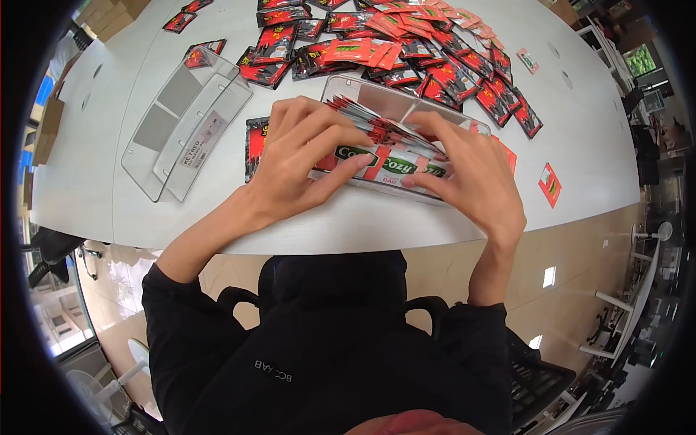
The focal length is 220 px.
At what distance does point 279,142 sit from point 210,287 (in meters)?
1.097

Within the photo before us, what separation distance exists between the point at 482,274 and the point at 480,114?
0.265m

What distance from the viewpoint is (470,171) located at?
0.186 meters

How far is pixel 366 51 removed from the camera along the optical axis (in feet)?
0.898

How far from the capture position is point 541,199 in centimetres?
34.3

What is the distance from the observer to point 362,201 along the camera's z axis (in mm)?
294

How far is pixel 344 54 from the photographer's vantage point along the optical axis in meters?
0.269

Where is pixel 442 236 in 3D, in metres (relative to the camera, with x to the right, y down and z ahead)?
(0.121, 0.051, 0.306)

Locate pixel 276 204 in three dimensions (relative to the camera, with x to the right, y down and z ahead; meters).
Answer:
(-0.078, 0.003, 0.200)

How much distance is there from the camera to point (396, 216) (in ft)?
0.973

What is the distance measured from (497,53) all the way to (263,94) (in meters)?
0.461

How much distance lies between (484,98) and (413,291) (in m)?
1.032

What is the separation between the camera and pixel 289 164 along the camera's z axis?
0.547 feet

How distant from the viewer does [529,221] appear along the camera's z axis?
343mm

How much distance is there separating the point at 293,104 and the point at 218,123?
16.1 cm

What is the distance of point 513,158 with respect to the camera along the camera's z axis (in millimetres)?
327

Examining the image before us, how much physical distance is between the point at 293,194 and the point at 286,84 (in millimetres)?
203

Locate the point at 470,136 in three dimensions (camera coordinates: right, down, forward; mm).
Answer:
(105, -62, 187)
